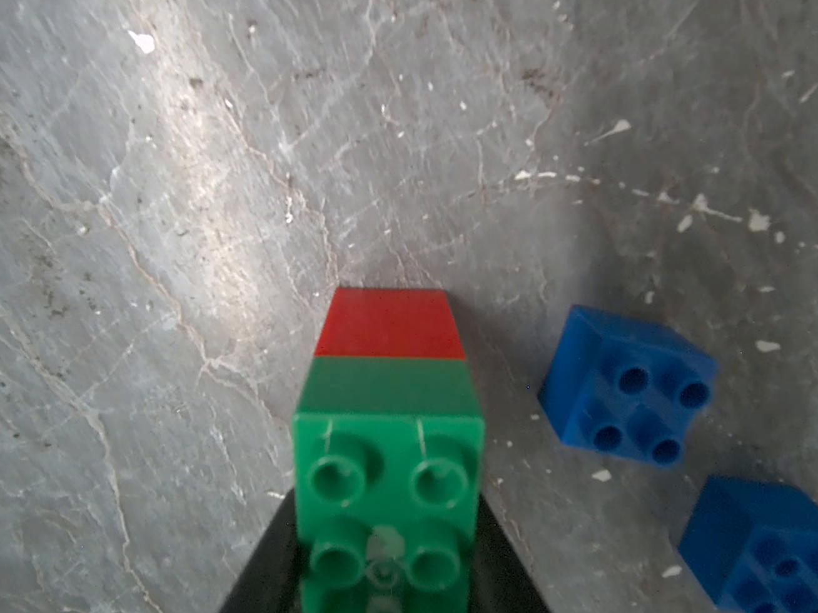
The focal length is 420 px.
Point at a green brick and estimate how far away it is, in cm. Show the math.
Position in the image: (389, 478)
Edge pixels: (295, 500), (477, 500)
Size in the image = 477 - 295 = 182 px
True size ≈ 2.9 cm
Depth = focal length * true size / size in the image = 420 * 2.9 / 182 = 6.7 cm
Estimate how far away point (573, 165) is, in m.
0.112
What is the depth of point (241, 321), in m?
0.126
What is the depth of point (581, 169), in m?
0.113
